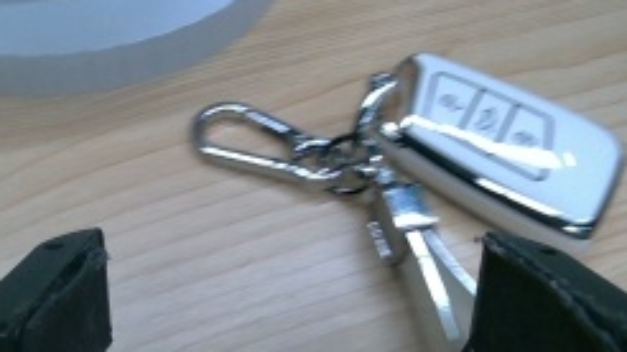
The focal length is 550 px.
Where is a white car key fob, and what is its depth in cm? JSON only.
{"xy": [500, 149], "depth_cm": 14.6}
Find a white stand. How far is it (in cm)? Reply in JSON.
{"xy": [3, 26], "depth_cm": 16.2}
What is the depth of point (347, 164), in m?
0.153
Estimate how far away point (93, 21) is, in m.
0.166
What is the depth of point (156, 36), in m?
0.163
